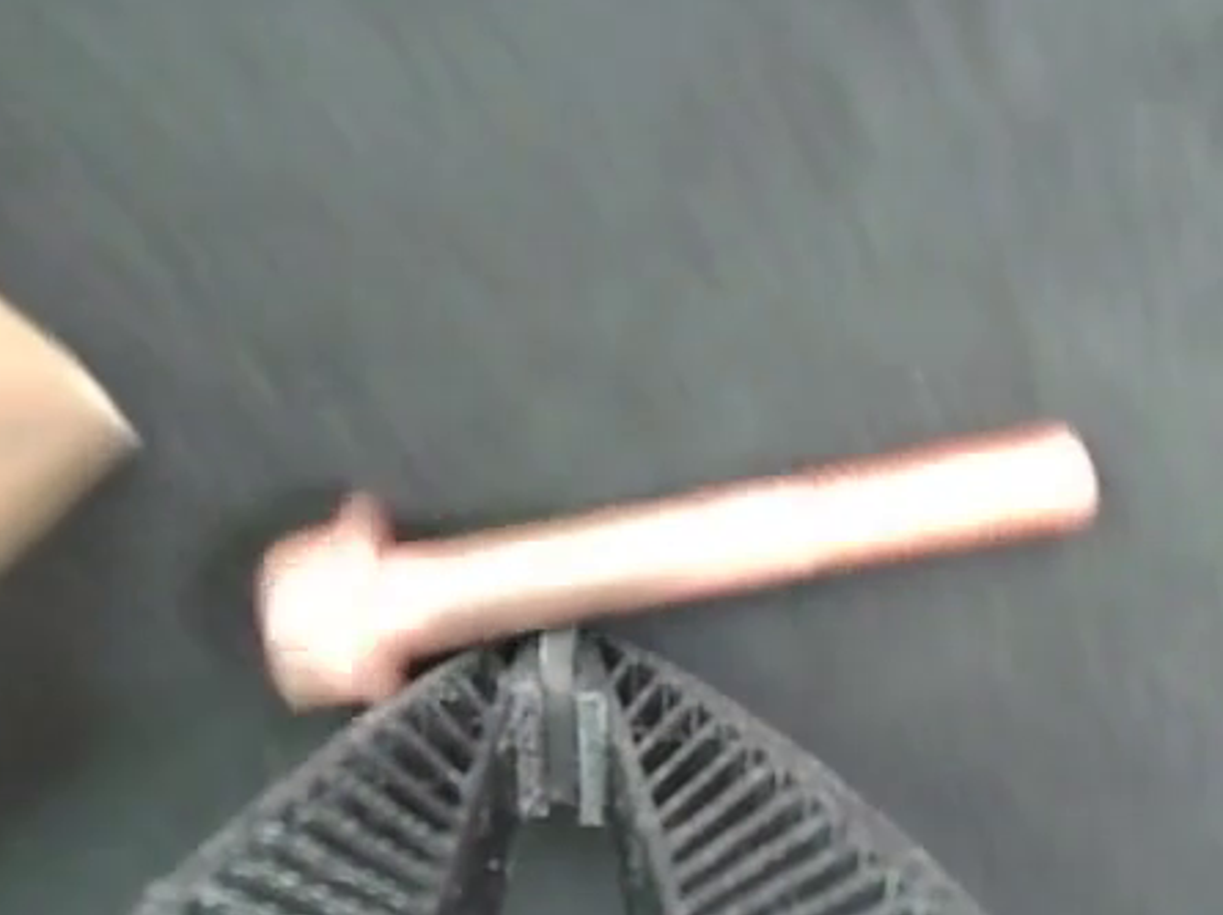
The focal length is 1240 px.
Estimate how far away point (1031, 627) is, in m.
0.140
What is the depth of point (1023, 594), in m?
0.139
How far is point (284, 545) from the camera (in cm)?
13.4
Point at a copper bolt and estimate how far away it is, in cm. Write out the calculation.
Position in the image: (353, 605)
Opposite edges: (262, 623), (1069, 428)
Size in pixels = √((1069 − 262)² + (623 − 428)²) = 830 px
Actual size ≈ 8.8 cm
Depth = focal length × actual size / size in pixels = 1240 × 8.8 / 830 = 13.1 cm
